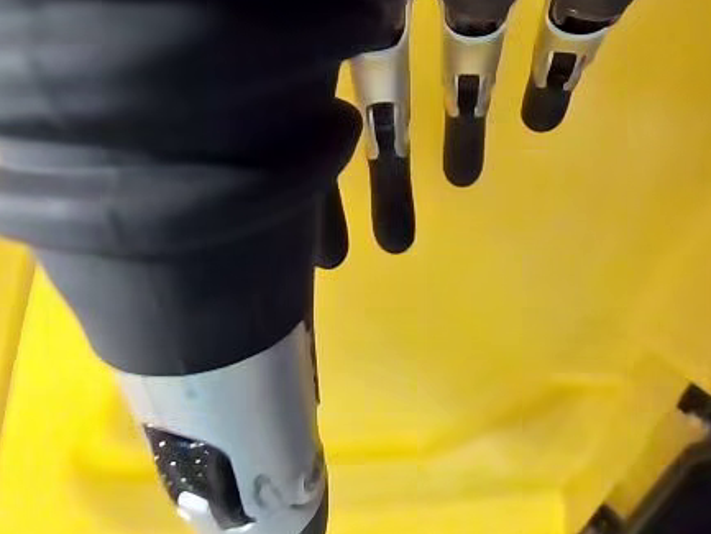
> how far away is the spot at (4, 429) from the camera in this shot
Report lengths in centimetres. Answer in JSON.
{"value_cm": 16.1}
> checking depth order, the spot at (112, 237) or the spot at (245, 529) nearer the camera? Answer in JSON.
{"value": "spot at (112, 237)"}
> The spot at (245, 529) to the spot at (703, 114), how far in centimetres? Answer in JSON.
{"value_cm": 22.5}
